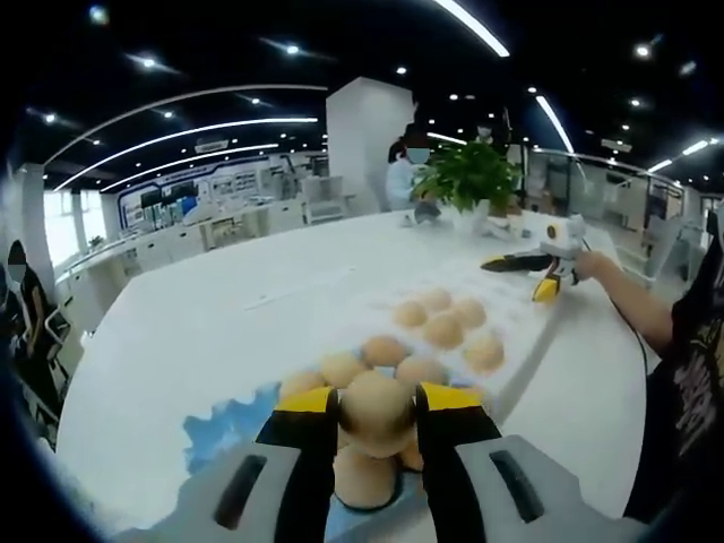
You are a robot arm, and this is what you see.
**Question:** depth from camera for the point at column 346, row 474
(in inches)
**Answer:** About 4 inches

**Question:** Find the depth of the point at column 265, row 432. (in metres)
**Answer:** About 0.06 metres

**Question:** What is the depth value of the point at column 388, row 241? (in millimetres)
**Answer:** About 748 millimetres

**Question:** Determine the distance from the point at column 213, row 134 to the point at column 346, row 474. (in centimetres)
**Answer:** About 642 centimetres

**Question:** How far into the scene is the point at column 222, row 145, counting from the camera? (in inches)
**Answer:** About 173 inches

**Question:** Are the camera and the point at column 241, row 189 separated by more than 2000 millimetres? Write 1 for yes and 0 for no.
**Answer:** 1

